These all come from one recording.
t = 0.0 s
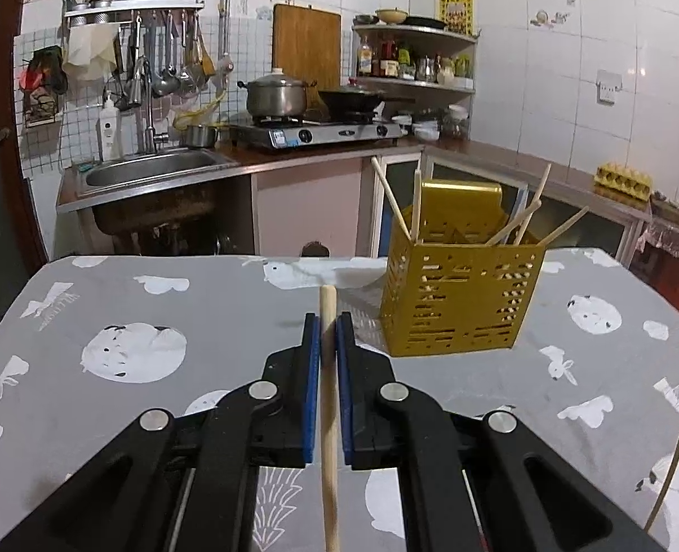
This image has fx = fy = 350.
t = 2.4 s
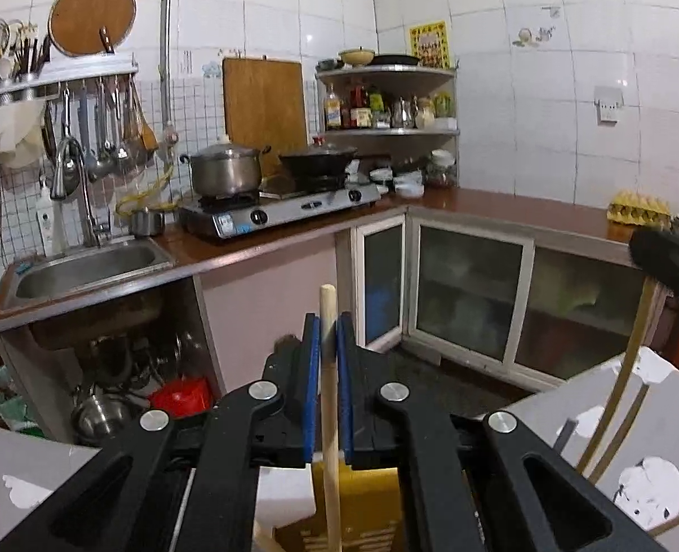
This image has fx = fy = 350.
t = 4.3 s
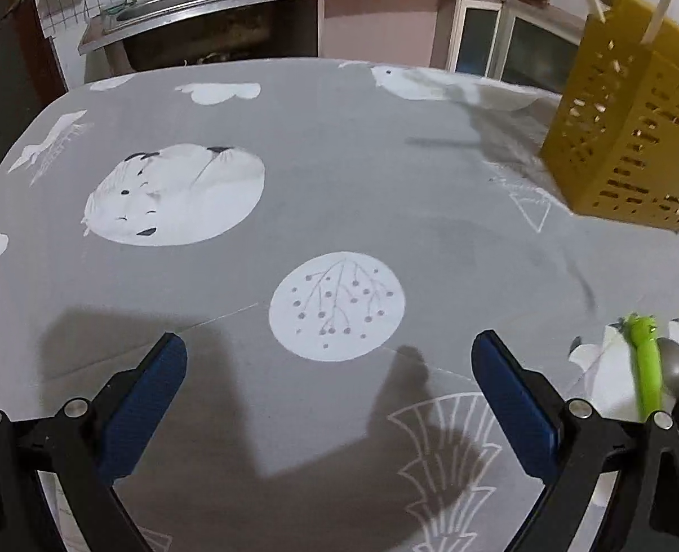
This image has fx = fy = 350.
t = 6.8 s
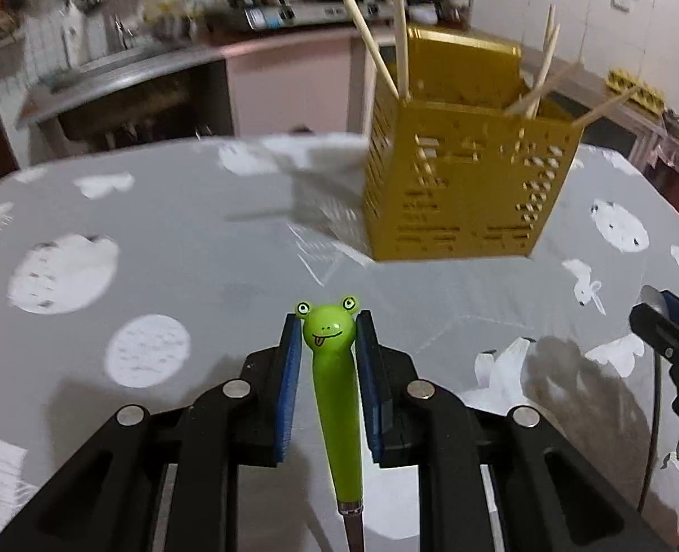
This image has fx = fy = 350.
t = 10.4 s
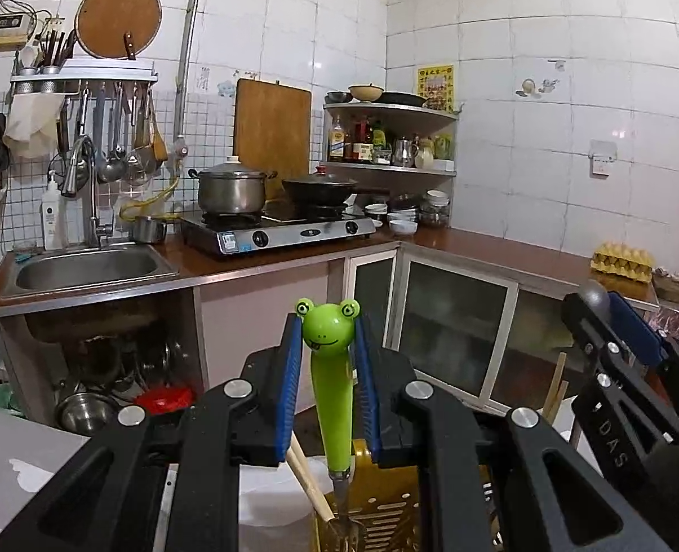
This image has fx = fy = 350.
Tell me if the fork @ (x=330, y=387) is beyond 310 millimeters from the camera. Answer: no
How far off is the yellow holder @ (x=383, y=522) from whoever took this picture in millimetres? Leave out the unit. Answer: 197
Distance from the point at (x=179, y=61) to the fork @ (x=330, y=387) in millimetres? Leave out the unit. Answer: 1502
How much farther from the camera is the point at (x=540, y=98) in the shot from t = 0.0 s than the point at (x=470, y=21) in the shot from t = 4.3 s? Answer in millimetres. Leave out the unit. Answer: 484
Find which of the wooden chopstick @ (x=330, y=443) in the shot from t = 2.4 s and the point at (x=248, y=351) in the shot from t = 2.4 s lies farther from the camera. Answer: point at (x=248, y=351) in the shot from t = 2.4 s
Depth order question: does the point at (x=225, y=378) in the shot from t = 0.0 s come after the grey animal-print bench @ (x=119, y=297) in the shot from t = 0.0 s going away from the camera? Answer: no
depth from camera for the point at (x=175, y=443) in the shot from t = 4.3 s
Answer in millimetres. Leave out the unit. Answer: 115
